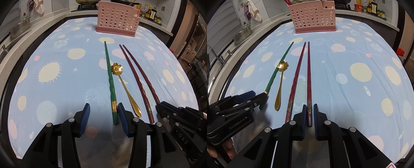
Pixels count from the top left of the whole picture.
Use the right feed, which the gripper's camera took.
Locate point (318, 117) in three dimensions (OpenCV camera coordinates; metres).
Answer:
(0.009, 0.037, 0.085)

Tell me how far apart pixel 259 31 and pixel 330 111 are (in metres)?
0.659

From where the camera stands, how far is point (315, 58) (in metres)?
0.189

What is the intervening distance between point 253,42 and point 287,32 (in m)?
0.243

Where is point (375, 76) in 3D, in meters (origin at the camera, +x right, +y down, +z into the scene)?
(0.139, -0.019, 0.134)

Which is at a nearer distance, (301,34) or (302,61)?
(302,61)

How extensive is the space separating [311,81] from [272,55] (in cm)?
18.3

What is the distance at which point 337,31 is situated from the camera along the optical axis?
271mm

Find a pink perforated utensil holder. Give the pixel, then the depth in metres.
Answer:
[311,17], 0.244 metres

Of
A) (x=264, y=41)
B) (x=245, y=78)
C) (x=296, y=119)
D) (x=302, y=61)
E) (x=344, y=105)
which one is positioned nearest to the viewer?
(x=296, y=119)

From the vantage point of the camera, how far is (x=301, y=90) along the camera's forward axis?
14.7 cm

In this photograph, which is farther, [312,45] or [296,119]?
[312,45]

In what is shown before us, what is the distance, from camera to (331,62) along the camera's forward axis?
174 millimetres

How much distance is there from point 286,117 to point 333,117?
73 millimetres

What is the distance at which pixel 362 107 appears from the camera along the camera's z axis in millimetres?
109

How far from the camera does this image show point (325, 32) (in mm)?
280

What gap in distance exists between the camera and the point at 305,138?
0.326 feet

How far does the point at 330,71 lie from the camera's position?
15.9 cm
